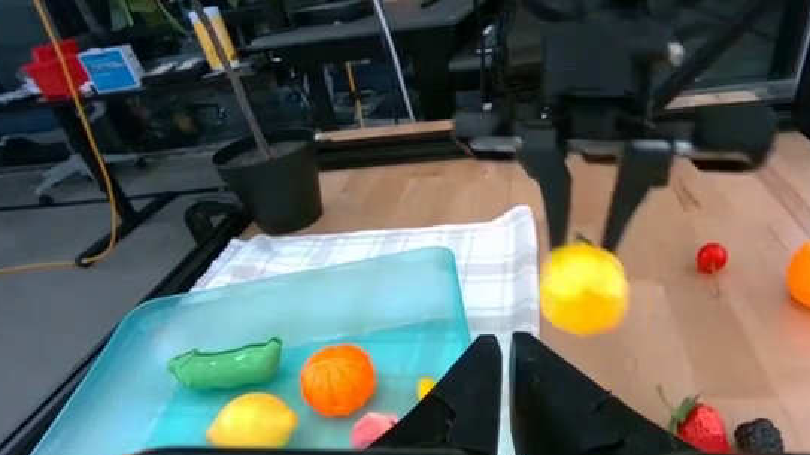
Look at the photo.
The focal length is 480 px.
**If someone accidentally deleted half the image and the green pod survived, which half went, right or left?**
right

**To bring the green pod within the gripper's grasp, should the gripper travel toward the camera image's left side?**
yes

